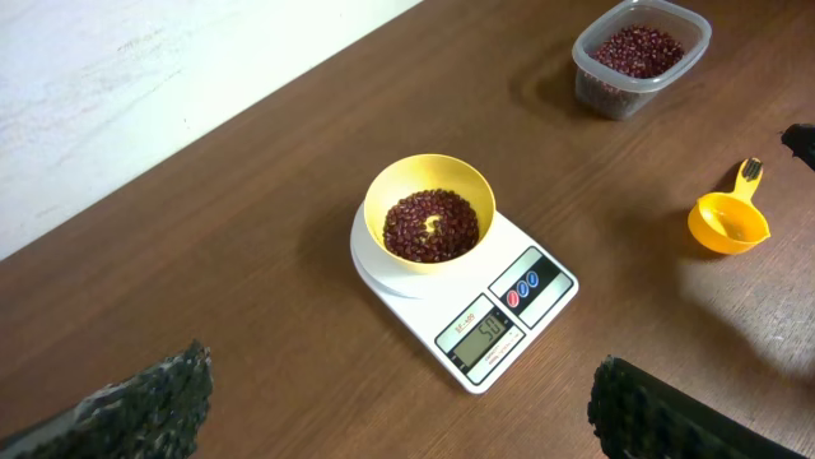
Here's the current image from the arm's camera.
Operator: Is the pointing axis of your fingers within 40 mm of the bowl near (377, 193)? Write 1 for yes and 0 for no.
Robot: 0
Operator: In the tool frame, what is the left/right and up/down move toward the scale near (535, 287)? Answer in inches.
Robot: Right by 4.8 in; down by 6.1 in
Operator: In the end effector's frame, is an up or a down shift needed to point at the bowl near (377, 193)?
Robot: Down
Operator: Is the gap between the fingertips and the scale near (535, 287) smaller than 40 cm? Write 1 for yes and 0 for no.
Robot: 1
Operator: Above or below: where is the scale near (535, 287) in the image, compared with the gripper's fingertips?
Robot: Above
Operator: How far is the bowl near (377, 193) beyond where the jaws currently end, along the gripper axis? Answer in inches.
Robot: Approximately 11.9 in
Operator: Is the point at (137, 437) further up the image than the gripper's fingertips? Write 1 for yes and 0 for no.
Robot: 0
